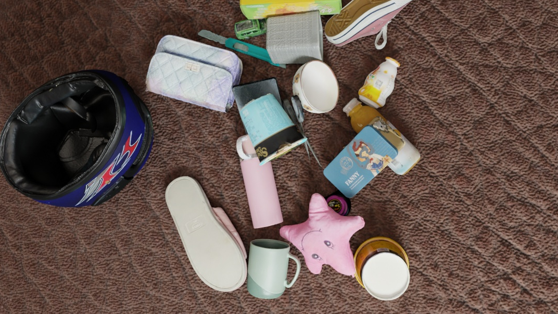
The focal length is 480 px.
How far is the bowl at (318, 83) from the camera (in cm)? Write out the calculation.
Edge pixels: (316, 59), (316, 113)
Real size ≈ 11.6 cm
Apparent size = 113 − 59 = 54 px
Depth = focal length × real size / apparent size = 480 × 11.6 / 54 = 103.1 cm
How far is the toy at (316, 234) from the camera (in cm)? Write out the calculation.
Edge pixels: (279, 230), (355, 271)
Real size ≈ 17.8 cm
Apparent size = √((355 − 279)² + (271 − 230)²) = 86 px
Depth = focal length × real size / apparent size = 480 × 17.8 / 86 = 99.3 cm
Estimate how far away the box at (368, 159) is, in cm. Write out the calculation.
Edge pixels: (336, 187), (393, 129)
Real size ≈ 16.7 cm
Apparent size = √((393 − 336)² + (187 − 129)²) = 81 px
Depth = focal length × real size / apparent size = 480 × 16.7 / 81 = 99.0 cm
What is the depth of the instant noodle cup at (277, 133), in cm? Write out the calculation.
Edge pixels: (256, 98), (284, 154)
Real size ≈ 12.7 cm
Apparent size = √((284 − 256)² + (154 − 98)²) = 63 px
Depth = focal length × real size / apparent size = 480 × 12.7 / 63 = 96.8 cm
